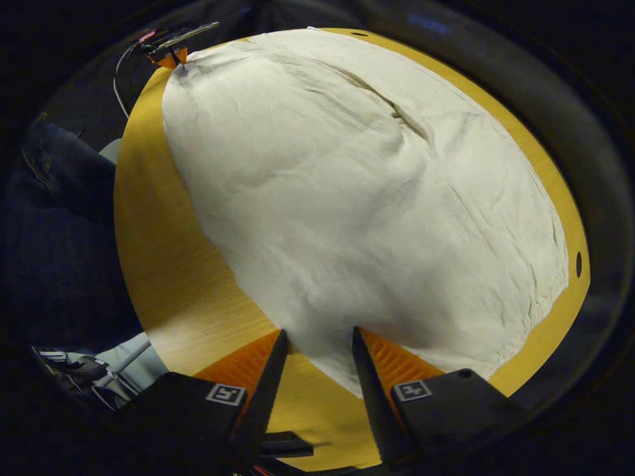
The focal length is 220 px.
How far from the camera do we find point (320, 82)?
180 mm

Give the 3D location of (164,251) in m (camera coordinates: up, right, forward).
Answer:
(-0.013, -0.143, 0.161)

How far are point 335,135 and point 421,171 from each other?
0.089m

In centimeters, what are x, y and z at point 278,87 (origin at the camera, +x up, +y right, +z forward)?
(19.4, -4.3, 18.1)

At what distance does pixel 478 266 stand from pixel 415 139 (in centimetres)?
15.5

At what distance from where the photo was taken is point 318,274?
15.8cm

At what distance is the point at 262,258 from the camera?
159 mm

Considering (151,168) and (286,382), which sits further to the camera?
(151,168)

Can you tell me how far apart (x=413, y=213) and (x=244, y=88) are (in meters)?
0.246

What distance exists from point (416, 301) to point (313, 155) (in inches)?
6.40

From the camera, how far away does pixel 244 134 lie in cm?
17.2

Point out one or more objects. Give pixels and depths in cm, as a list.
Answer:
- table (169, 264): 16.0 cm

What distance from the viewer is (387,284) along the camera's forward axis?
0.516 ft

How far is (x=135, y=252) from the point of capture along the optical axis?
6.32 inches

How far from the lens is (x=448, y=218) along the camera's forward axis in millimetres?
168

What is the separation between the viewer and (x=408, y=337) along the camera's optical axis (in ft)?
0.494
